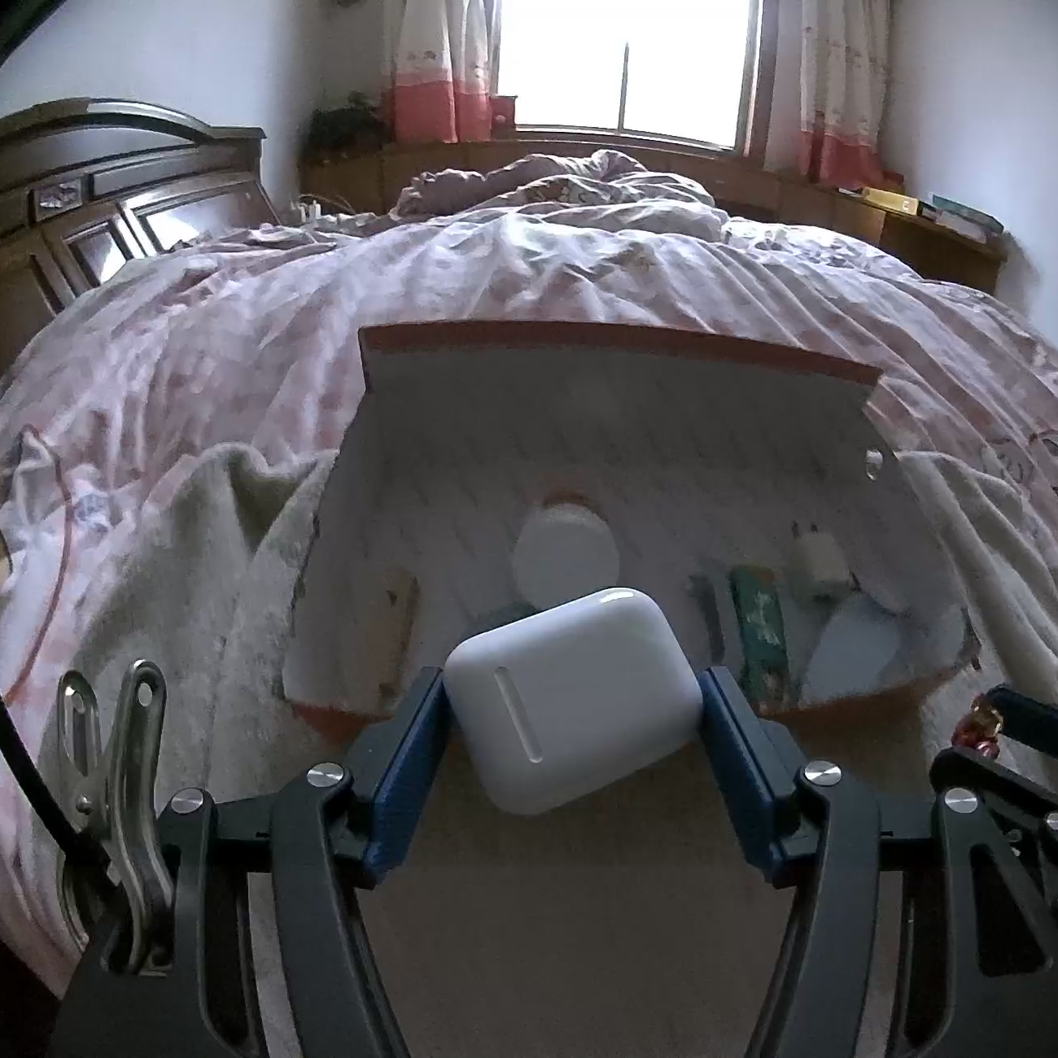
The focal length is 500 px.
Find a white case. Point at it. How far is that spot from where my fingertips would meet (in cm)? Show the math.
Where the fingertips would meet: pixel (577, 678), depth ≈ 13.1 cm
White case: pixel (572, 699), depth ≈ 10.5 cm
Forward = object depth - fingertip depth = 10.5 - 13.1 = -2.6 cm
Right of the fingertips ≈ -0.1 cm
Down from the fingertips ≈ -0.2 cm
Total distance = √(forward² + right² + down²) = √((-2.6)² + (-0.1)² + (-0.2)²) = 2.6 cm
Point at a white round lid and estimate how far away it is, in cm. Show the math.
Position in the image: (566, 548)
Edges: (512, 567), (612, 534)
Size in pixels = √((612 - 512)² + (567 - 534)²) = 105 px
Physical size ≈ 4.0 cm
Distance = focal length · physical size / size in pixels = 500 · 4.0 / 105 = 19.0 cm
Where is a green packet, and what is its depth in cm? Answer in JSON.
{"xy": [755, 631], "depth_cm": 21.3}
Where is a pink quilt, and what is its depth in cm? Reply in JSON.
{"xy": [577, 269], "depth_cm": 43.3}
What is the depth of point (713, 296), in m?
0.440
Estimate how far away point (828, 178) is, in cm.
189.3
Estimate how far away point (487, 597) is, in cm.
22.6
